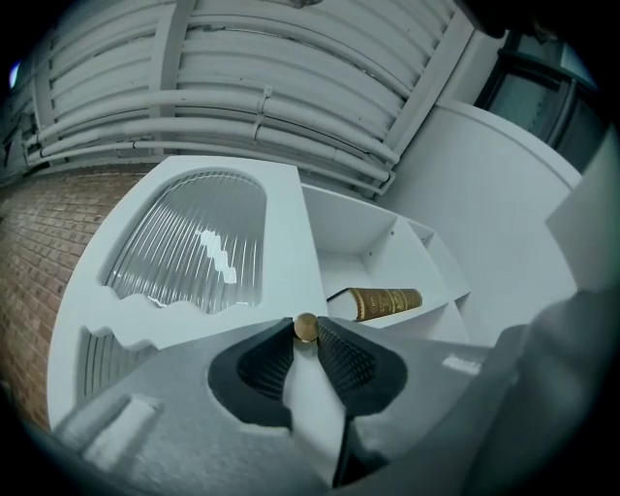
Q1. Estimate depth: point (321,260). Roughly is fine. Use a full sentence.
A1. The distance from the camera to point (321,260) is 535 millimeters.

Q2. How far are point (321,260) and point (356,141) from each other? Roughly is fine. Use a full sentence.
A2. From point (321,260) to point (356,141) it is 781 millimeters.

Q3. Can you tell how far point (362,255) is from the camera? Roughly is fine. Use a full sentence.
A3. The camera is separated from point (362,255) by 612 millimeters.

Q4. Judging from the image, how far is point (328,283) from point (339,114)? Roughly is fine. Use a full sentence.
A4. The distance from point (328,283) to point (339,114) is 1285 millimeters.

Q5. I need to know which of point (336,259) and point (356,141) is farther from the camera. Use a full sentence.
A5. Of point (336,259) and point (356,141), the more distant from the viewpoint is point (356,141).

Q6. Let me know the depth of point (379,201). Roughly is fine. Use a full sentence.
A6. Looking through the camera, point (379,201) is about 1342 millimeters away.

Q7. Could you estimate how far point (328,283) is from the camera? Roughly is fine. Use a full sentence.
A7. Seen from the camera, point (328,283) lies at a depth of 488 millimeters.

